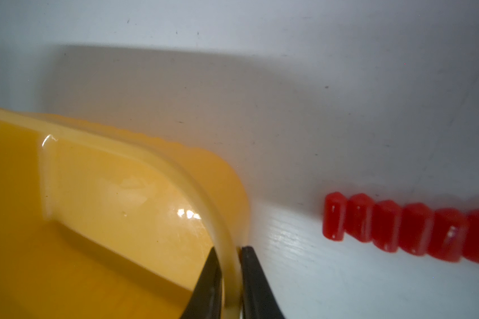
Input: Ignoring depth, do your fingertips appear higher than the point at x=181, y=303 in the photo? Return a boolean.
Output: true
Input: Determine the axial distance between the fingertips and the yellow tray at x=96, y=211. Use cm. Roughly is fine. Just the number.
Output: 8
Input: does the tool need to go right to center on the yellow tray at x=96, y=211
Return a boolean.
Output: false
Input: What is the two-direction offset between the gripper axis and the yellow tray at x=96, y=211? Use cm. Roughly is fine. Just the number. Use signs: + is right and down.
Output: (-13, 5)
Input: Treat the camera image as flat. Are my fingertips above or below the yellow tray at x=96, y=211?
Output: below
